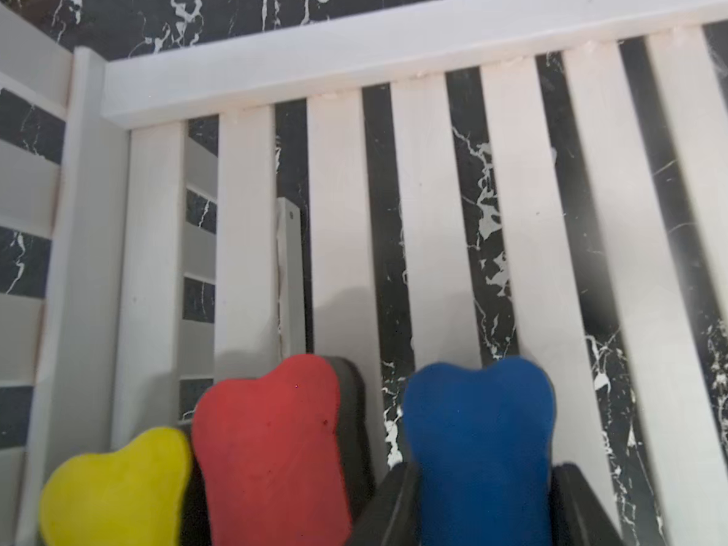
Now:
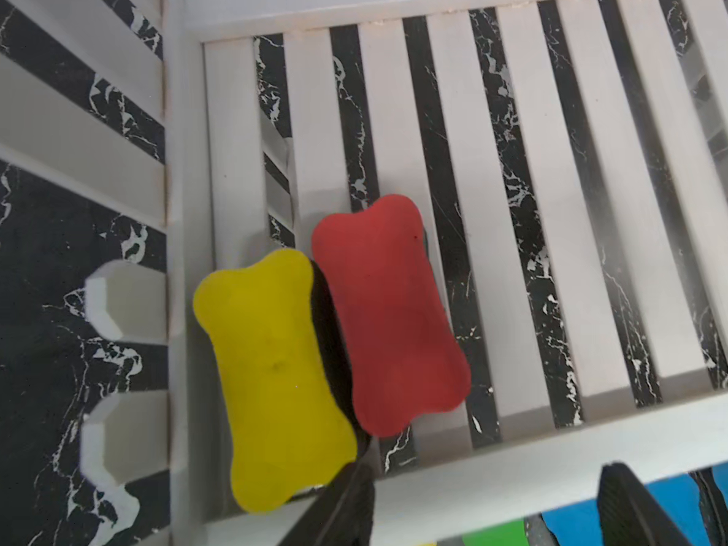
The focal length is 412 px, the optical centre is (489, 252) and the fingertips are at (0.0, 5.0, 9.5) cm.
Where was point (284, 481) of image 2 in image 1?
out of view
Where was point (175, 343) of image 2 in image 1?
out of view
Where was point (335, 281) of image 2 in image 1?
[214, 485]
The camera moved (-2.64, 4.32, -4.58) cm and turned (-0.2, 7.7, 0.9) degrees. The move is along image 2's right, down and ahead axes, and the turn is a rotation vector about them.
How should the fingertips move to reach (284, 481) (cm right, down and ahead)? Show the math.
In image 1: out of view, so can't triangulate
Depth by eye ≈ 12.0 cm
Right of the camera ≈ -5.9 cm
Down from the camera ≈ 6.3 cm
From the fingertips = (right, down, depth) − fingertips = (-5.9, 6.3, 12.0) − (0.0, 5.0, 9.5) = (-5.9, 1.3, 2.5) cm
Between the fingers? no
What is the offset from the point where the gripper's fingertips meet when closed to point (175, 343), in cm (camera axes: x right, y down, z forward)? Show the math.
In image 1: out of view, so can't triangulate
Depth by eye ≈ 13.2 cm
Right of the camera ≈ -10.1 cm
Down from the camera ≈ 2.7 cm
From the fingertips = (right, down, depth) − fingertips = (-10.1, 2.7, 13.2) − (0.0, 5.0, 9.5) = (-10.1, -2.3, 3.7) cm
Between the fingers? no
